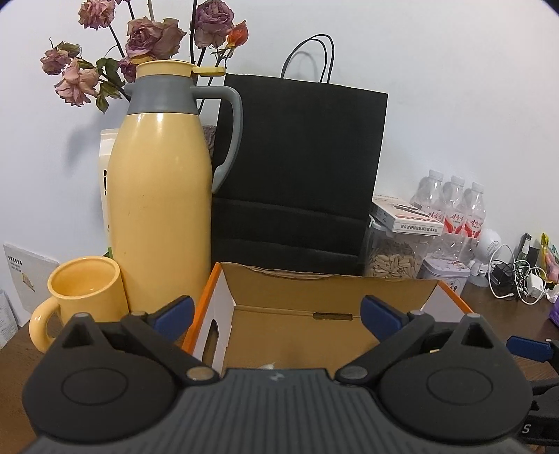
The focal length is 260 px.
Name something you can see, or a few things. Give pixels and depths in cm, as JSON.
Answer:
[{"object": "black paper bag", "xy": [297, 167], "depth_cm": 38.6}, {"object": "open cardboard box", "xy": [325, 279], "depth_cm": 33.4}, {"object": "yellow thermos", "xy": [157, 195], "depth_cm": 25.4}]

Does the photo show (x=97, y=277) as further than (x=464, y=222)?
No

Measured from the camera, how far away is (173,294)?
29.7 cm

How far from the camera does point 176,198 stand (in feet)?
0.877

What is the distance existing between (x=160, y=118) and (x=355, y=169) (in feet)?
0.913

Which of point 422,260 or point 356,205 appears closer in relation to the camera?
point 356,205

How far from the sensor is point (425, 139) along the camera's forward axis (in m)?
0.455

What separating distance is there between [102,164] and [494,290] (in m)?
0.842

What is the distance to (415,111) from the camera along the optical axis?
43.6cm

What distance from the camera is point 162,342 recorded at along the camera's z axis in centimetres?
7.6

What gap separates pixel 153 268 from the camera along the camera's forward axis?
10.89 inches

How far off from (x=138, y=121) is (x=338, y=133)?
10.76 inches

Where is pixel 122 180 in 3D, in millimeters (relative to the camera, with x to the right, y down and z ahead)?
(-169, -58, 243)

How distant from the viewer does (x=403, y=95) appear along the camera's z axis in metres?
0.427

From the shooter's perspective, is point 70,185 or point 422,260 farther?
point 70,185

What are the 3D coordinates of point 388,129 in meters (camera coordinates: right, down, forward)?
(0.219, -0.206, 0.455)

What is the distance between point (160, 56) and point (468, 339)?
1.322ft

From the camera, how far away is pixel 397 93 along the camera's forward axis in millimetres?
427
